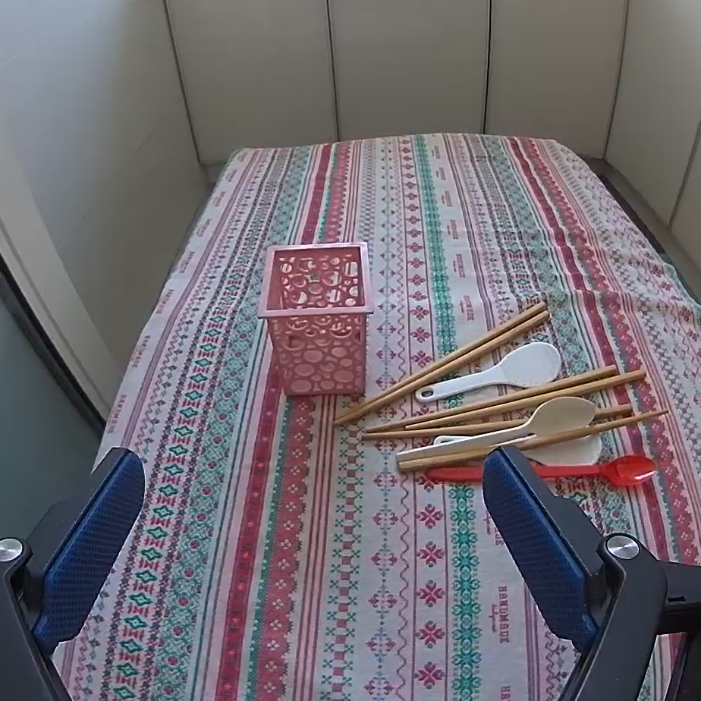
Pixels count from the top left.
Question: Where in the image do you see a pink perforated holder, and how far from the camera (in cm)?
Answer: (319, 326), 32.5 centimetres

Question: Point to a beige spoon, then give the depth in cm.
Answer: (533, 425), 32.9 centimetres

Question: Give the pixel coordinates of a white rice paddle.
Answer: (495, 372)

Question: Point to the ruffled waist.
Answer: I can't tell, because I don't see any ruffled waist.

